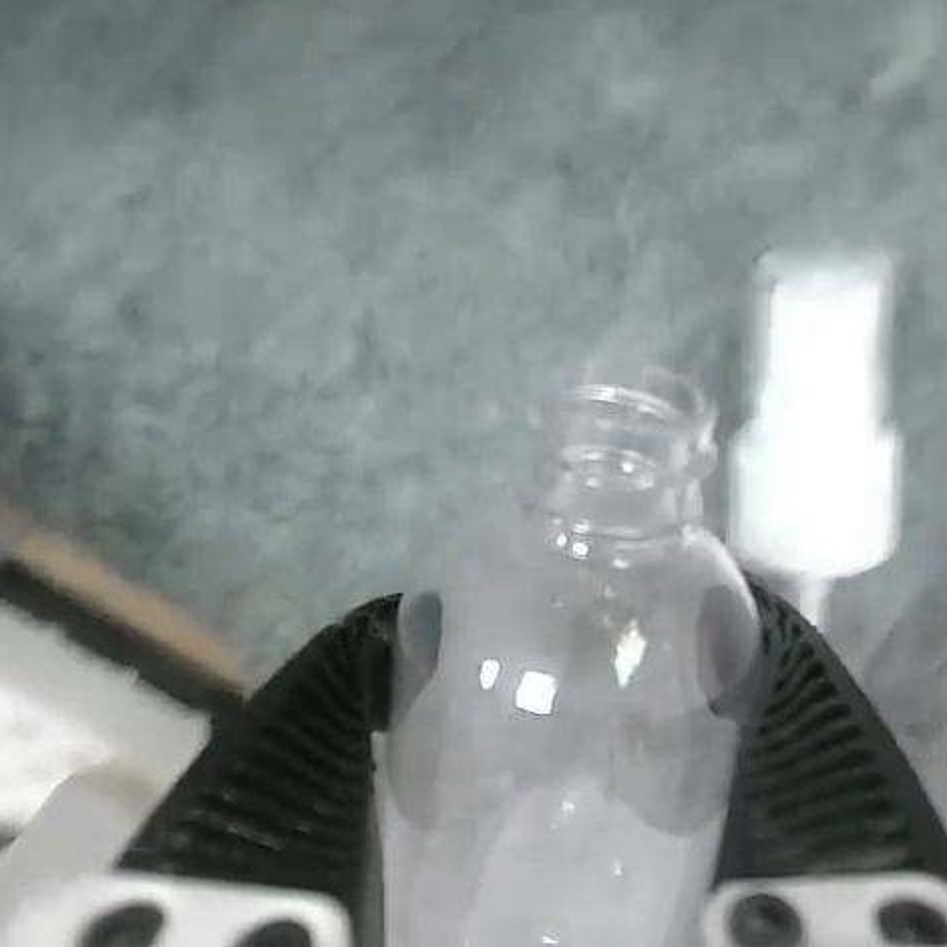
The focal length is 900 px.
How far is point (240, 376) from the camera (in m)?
0.14
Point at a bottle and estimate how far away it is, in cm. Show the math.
Location: (572, 676)
Edges: (395, 657), (759, 657)
Size in the image = 759 - 395 = 364 px
Physical size: about 4.5 cm
Distance = focal length * physical size / size in the image = 900 * 4.5 / 364 = 11.1 cm
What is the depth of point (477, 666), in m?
0.11
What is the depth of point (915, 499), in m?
0.14
